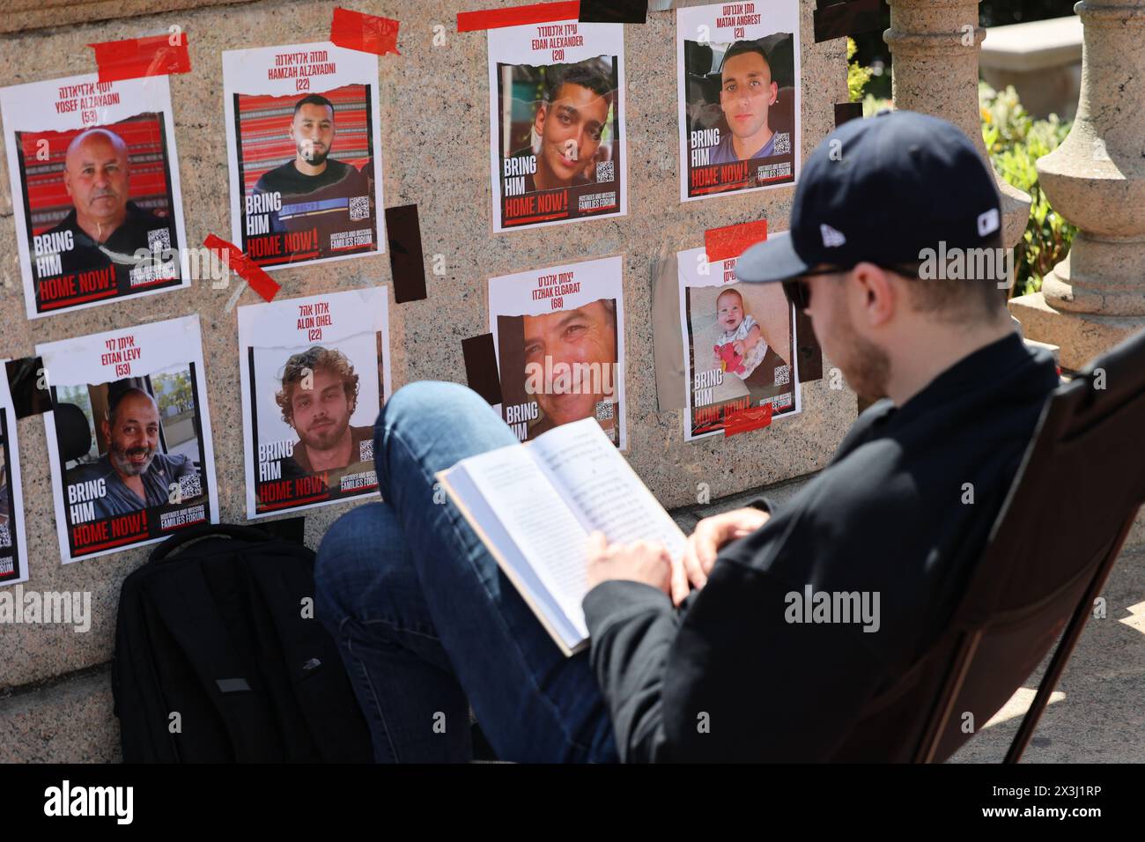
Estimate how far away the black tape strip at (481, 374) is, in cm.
297.1
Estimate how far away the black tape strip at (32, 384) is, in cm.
252.3
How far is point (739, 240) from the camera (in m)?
3.246
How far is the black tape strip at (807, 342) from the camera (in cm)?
344.9
